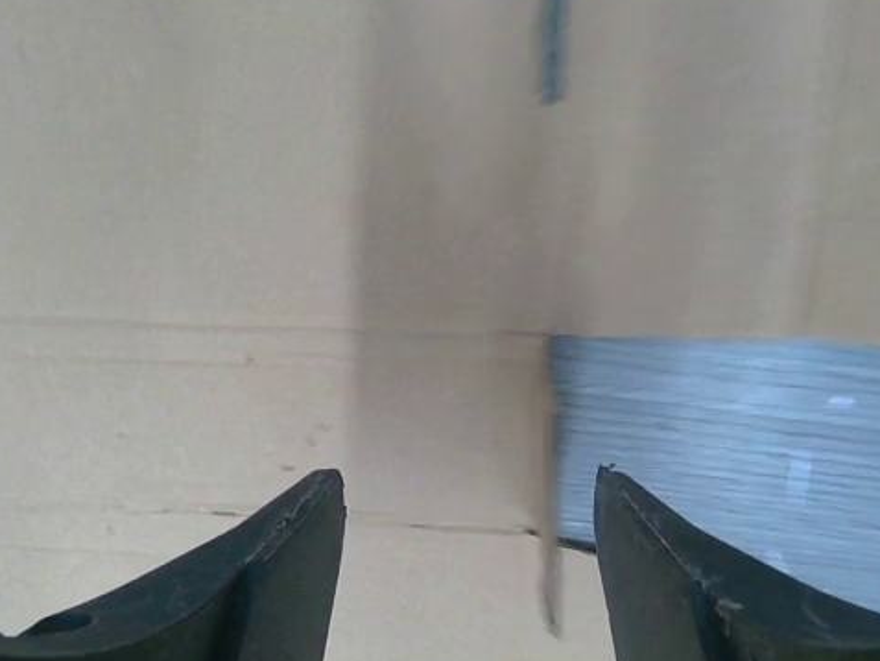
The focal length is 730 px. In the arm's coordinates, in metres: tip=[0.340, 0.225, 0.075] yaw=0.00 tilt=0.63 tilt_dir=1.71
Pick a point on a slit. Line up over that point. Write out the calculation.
Slit: pixel (552, 17)
Where the gripper would land: (487, 407)
Error right in the picture ≈ 0.016 m
Error up in the picture ≈ 0.100 m
Picture right, in the arm's axes = (cos(yaw), sin(yaw)) = (cos(0.00), sin(0.00)) = (1.000, 0.000)
Picture up, in the arm's axes = (-sin(yaw), cos(yaw)) = (0.000, 1.000)
Move = error right × picture right + error up × picture up = 0.016 × (1.000, 0.000) + 0.100 × (0.000, 1.000) = (0.016, 0.100) m
Goal = tip + move = (0.340, 0.225) + (0.016, 0.100) = (0.356, 0.325) m
Distance to move = √(0.016² + 0.100²) = 0.101 m
Already lined up (within 0.02 m)? 0.101 ≥ 0.02, so no
